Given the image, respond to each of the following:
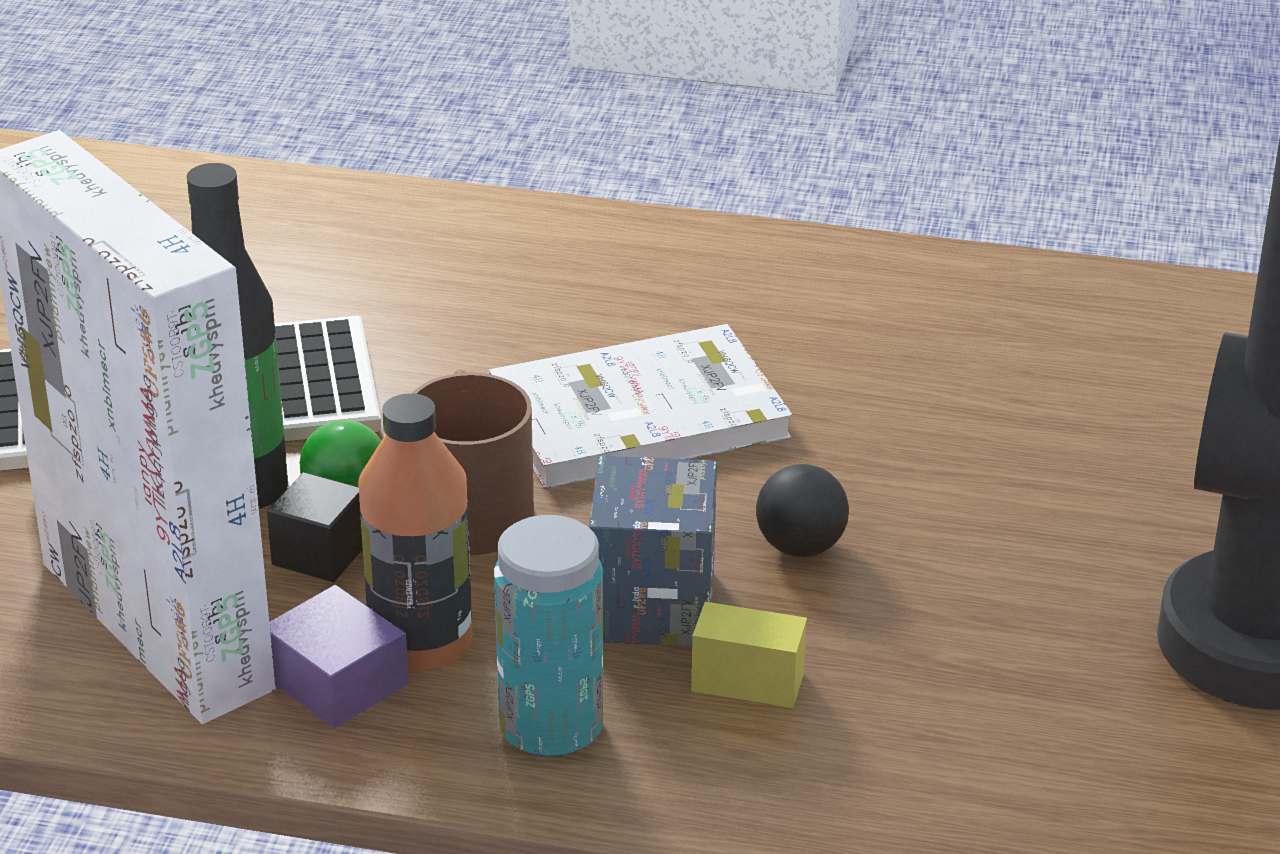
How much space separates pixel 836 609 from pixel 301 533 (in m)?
0.332

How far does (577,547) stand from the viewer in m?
1.445

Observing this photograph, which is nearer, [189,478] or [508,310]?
[189,478]

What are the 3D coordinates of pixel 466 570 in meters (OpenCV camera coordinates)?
(-0.102, 0.085, 1.552)

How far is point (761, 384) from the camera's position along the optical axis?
5.860ft

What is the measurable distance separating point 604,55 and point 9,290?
2672 mm

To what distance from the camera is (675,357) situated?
1.813 m

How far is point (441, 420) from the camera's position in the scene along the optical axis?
1.687m

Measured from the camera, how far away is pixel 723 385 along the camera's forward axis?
178.5 cm

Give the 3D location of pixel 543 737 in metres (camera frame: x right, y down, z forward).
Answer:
(-0.055, 0.176, 1.490)

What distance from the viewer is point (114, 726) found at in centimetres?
152.4

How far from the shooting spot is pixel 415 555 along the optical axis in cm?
151.8

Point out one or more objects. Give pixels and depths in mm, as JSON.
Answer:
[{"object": "jar", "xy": [549, 635], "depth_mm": 1447}, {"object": "ball", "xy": [802, 510], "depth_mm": 1623}]

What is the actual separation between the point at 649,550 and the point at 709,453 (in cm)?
21.5

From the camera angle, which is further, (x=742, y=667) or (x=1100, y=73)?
(x=1100, y=73)

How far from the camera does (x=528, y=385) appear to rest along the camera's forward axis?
178.3 cm

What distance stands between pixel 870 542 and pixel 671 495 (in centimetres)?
17.0
